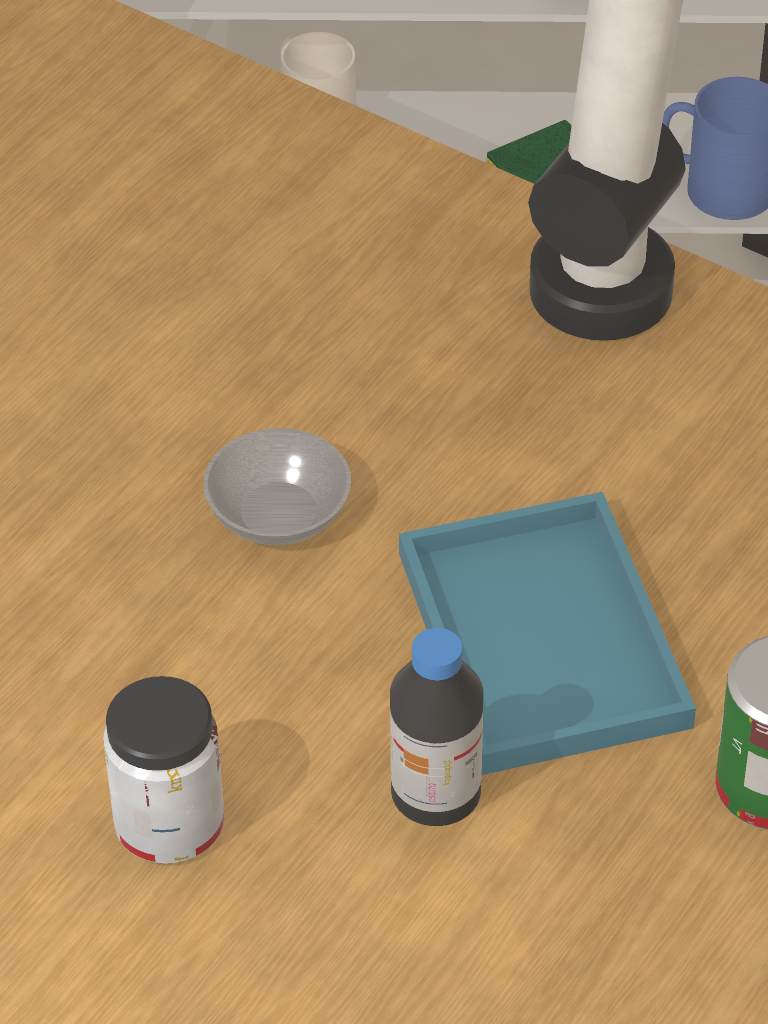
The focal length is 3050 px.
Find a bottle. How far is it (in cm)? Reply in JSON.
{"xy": [436, 732], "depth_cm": 183.7}
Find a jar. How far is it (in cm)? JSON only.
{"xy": [164, 769], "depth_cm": 181.7}
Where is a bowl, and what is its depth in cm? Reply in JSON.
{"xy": [277, 485], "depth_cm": 209.8}
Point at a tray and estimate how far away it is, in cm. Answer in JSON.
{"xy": [550, 629], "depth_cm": 201.0}
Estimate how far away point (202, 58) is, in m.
2.413
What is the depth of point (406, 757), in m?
1.866
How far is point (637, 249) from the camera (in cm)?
216.8
